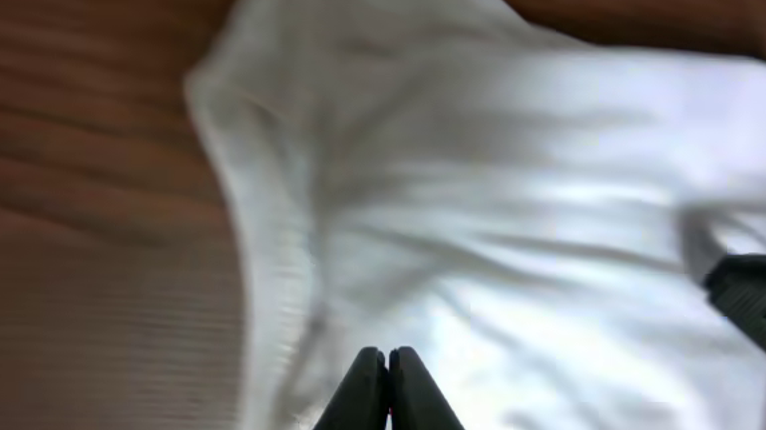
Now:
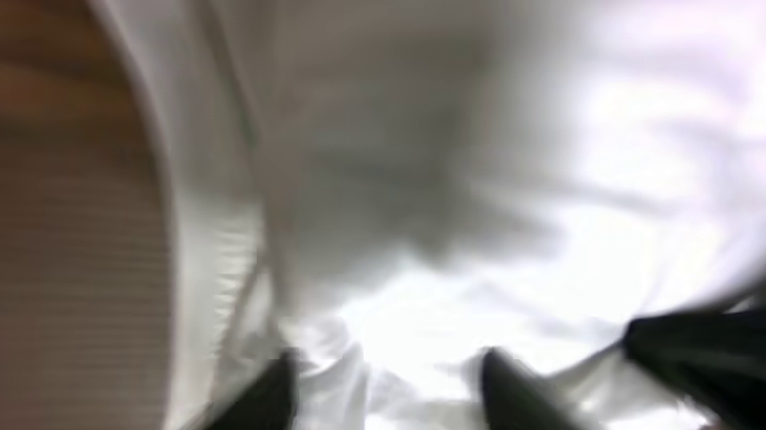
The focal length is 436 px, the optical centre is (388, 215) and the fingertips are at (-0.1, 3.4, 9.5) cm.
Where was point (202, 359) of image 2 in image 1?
[264, 411]
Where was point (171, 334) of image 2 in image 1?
[240, 393]
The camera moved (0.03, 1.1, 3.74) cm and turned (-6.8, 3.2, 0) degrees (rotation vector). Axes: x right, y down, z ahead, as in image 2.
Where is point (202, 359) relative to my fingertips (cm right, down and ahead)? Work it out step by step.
Same point in image 1: (264, 411)
Lens distortion: small
Corrected for the turn = (264, 411) rotated by (6.8, -3.2, 0) degrees = (243, 354)
Disparity in x = 243 - 202 = 41 px
Pixels from centre = 243 - 388 = -145 px
Depth = (focal length * move right - pixels from centre * move ahead) / disparity = (436 * 0.03 - (-145) * 3.74) / 41 = (13.08 - (-542.3)) / 41 = 555.38 / 41 = 13.5 cm
Right of the camera = (x - centre x) * depth / focal length = (202 - 388) * 13.5 / 436 = -5.8 cm
Down from the camera = (y - centre y) * depth / focal length = (359 - 215) * 13.5 / 436 = 4.5 cm
Offset = (right, down, depth) - fingertips = (-5.8, 4.5, 13.5) - (-0.1, 3.4, 9.5) = (-5.7, 1.1, 4.0) cm
Between the fingers? no
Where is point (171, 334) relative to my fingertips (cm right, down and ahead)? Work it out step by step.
Same point in image 1: (240, 393)
Lens distortion: small
Corrected for the turn = (240, 393) rotated by (6.8, -3.2, 0) degrees = (219, 338)
Disparity in x = 219 - 171 = 48 px
Pixels from centre = 219 - 388 = -169 px
Depth = (focal length * move right - pixels from centre * move ahead) / disparity = (436 * 0.03 - (-169) * 3.74) / 48 = (13.08 - (-632.06)) / 48 = 645.14 / 48 = 13.4 cm
Right of the camera = (x - centre x) * depth / focal length = (171 - 388) * 13.4 / 436 = -6.7 cm
Down from the camera = (y - centre y) * depth / focal length = (334 - 215) * 13.4 / 436 = 3.7 cm
Offset = (right, down, depth) - fingertips = (-6.7, 3.7, 13.4) - (-0.1, 3.4, 9.5) = (-6.6, 0.3, 3.9) cm
Between the fingers? no
